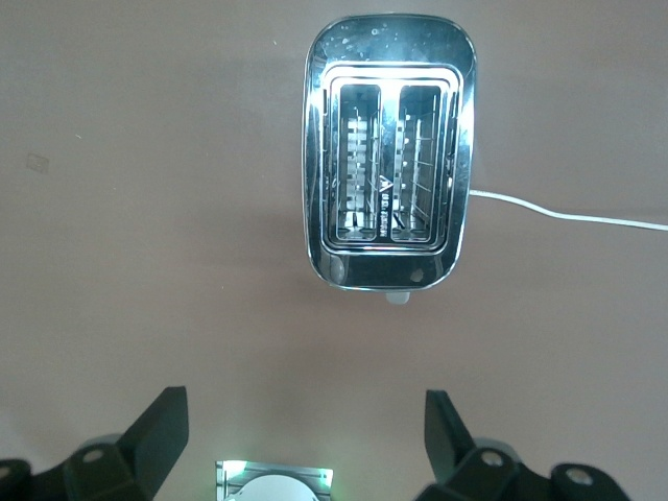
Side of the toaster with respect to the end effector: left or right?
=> Right
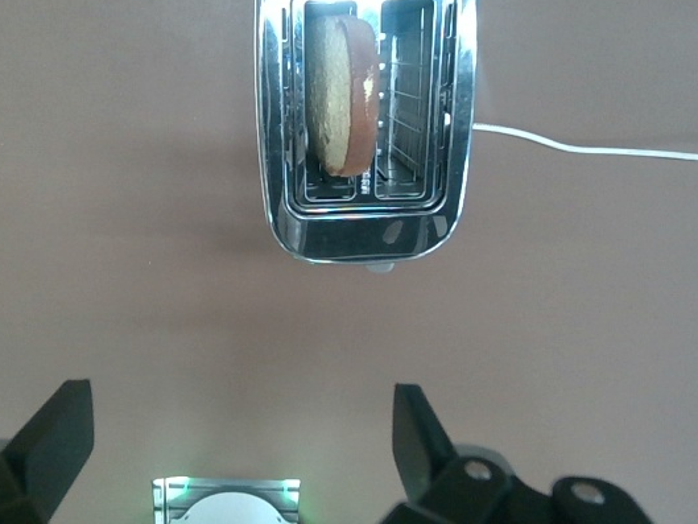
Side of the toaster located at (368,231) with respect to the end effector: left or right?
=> Right
